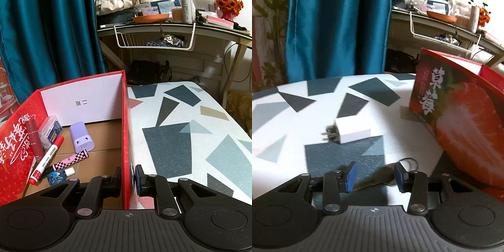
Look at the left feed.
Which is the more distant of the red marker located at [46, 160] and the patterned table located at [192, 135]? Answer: The patterned table.
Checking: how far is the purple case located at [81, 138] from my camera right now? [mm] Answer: 287 mm.
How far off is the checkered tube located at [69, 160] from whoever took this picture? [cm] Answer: 25.9 cm.
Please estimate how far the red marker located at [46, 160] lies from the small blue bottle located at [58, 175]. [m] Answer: 0.044 m.
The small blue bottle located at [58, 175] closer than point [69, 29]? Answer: Yes.
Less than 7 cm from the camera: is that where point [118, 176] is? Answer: No.
